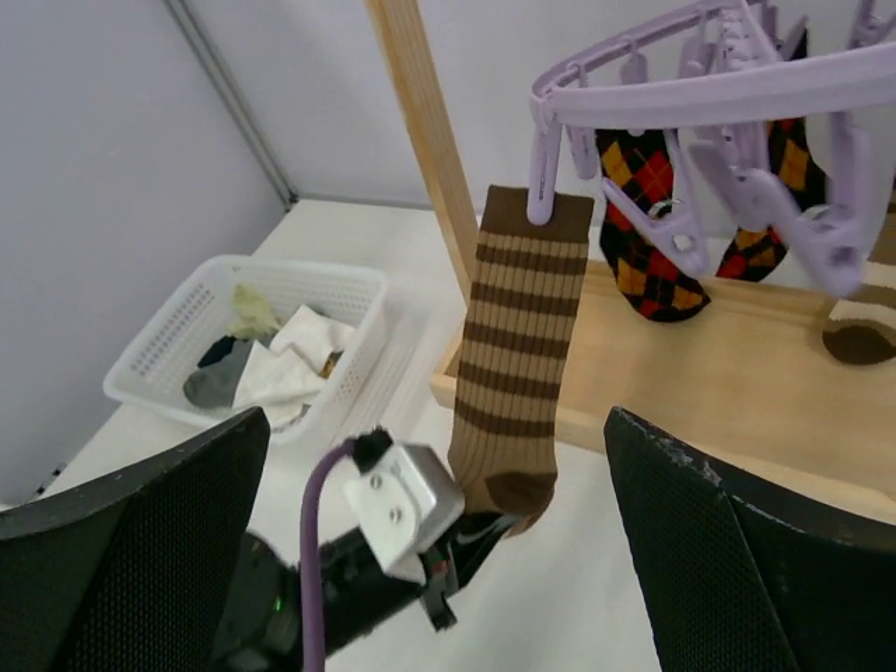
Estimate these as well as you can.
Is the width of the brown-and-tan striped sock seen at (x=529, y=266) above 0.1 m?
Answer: Nope
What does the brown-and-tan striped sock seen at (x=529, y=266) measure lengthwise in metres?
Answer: 0.176 m
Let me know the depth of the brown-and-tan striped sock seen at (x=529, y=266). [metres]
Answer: 0.301 m
